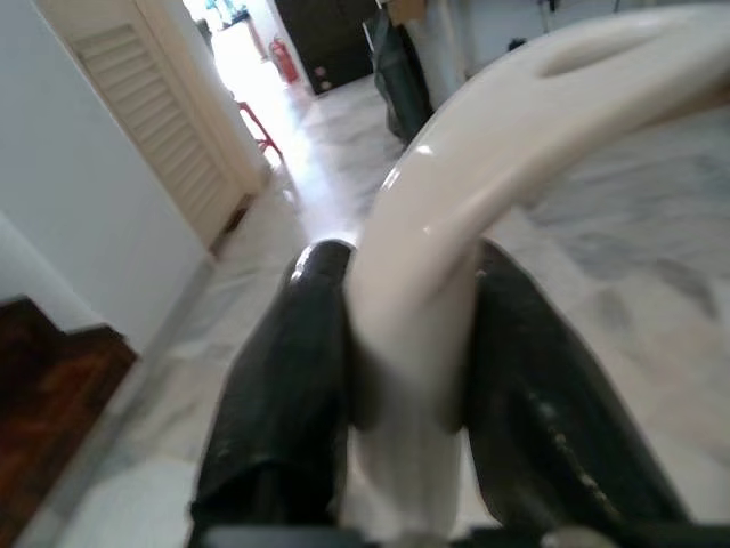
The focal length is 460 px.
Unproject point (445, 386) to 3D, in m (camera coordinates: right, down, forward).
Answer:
(0.012, 0.018, 0.068)

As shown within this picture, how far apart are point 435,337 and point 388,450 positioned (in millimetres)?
26

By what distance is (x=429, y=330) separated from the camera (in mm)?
62

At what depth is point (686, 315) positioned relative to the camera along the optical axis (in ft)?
3.079

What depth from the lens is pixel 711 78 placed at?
7.8 centimetres

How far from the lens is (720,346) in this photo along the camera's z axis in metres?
0.875

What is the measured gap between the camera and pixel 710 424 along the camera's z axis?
807 millimetres

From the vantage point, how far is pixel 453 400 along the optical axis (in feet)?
0.230

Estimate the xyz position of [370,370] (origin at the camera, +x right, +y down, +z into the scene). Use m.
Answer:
(0.001, 0.015, 0.068)

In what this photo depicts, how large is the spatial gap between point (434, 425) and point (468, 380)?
0.035 feet

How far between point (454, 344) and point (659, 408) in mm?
973

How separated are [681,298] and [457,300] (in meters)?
1.127

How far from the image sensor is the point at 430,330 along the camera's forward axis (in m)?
0.062

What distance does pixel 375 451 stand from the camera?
0.255 feet

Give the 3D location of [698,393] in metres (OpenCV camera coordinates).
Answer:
(0.609, 0.230, 0.836)

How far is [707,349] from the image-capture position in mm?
878

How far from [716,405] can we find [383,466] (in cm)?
98.9
